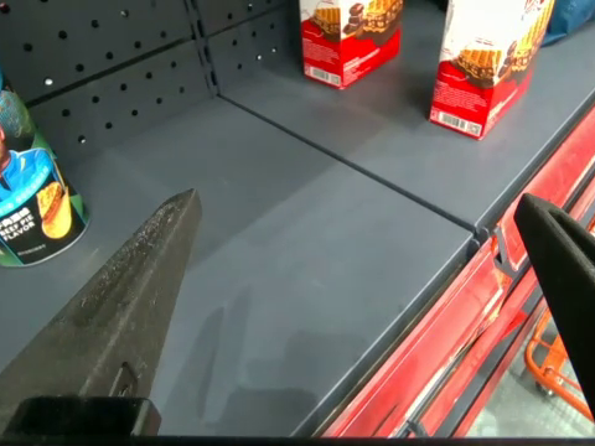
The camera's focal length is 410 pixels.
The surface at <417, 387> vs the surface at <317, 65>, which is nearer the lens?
the surface at <417, 387>
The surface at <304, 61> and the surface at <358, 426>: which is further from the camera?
the surface at <304, 61>
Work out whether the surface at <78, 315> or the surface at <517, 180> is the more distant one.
the surface at <517, 180>
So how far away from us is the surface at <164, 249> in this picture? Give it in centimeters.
9.7 cm
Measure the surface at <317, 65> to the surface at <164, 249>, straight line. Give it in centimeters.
30.8 cm
